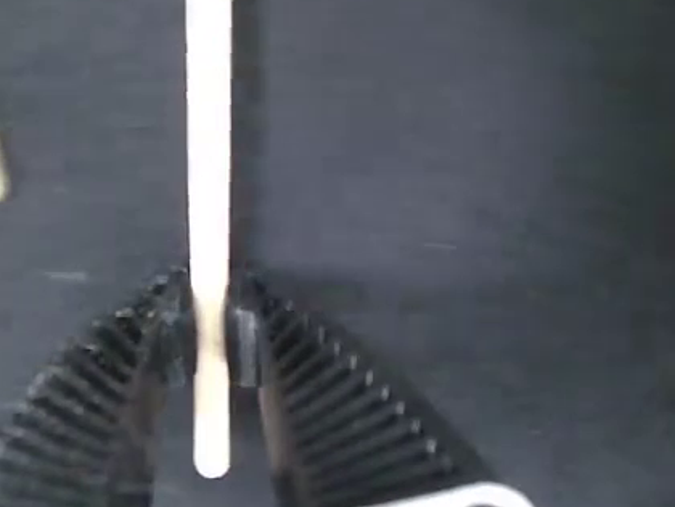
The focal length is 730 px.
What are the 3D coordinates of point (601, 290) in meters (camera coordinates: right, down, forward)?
(0.045, 0.006, 0.133)

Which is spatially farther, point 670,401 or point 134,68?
point 670,401

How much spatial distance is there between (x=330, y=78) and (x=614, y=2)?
43 millimetres

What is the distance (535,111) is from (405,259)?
32 millimetres

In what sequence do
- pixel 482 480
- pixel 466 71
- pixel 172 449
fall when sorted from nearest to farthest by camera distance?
pixel 482 480 < pixel 466 71 < pixel 172 449

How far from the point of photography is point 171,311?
0.362ft

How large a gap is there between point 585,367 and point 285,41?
8.1cm

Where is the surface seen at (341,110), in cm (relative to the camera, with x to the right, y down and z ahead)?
(0.1, -2.2, 11.2)

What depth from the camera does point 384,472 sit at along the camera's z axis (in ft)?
0.299

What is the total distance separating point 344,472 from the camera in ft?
0.298

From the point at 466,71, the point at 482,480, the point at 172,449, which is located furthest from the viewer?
the point at 172,449

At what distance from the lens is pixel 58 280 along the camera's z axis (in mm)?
120

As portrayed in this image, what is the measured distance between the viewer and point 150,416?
102mm

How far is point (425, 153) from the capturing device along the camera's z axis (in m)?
0.117

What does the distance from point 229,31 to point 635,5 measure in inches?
2.35

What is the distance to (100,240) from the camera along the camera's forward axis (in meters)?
0.118

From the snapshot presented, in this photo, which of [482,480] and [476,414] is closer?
[482,480]

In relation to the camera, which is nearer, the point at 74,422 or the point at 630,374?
the point at 74,422

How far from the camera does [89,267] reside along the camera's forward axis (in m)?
0.120

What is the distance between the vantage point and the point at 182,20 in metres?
0.103

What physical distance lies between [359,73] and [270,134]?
17 mm

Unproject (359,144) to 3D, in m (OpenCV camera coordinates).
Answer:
(0.003, -0.017, 0.115)

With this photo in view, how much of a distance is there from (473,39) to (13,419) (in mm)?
83
